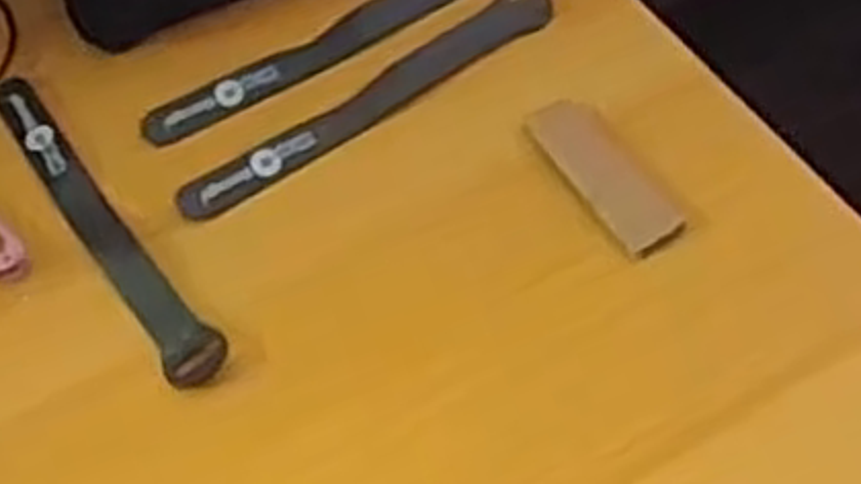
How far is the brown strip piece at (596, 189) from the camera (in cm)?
59.3
